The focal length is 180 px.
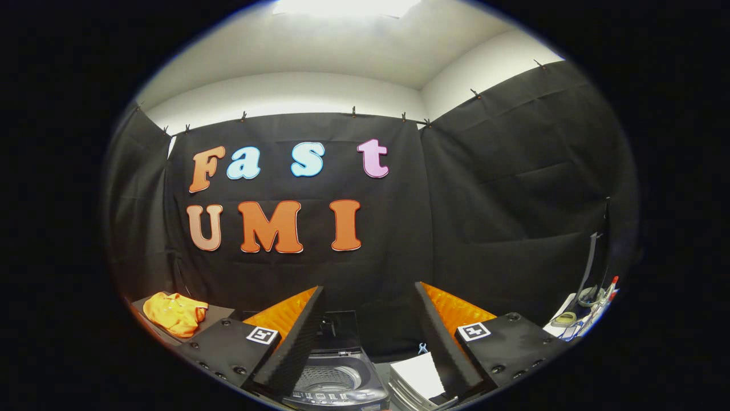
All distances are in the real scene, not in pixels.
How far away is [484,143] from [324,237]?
109.7 cm

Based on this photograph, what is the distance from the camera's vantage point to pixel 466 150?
959 millimetres

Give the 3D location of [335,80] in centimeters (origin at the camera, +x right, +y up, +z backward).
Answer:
(-42.4, 177.4, -165.2)

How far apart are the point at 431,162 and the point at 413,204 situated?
376 mm

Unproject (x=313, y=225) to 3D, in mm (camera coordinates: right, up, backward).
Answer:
(-315, -107, -995)

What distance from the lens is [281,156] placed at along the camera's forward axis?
101.0 cm

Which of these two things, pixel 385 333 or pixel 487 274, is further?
pixel 385 333

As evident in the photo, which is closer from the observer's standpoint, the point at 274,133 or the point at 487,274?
the point at 487,274

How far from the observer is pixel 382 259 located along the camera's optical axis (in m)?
1.067

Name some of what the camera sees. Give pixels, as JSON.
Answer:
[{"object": "dark board", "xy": [219, 312]}, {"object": "small washing machine", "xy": [336, 382]}, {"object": "orange clothes", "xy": [174, 313]}]

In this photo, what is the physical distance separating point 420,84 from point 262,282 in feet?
9.487

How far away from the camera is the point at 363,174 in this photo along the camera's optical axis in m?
1.134

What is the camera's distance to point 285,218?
37.60 inches

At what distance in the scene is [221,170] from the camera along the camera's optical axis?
87.1 centimetres

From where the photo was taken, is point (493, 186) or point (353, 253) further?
point (353, 253)

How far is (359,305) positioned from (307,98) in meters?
2.148

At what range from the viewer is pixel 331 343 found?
1.571 ft

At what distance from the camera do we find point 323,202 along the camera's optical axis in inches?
40.72
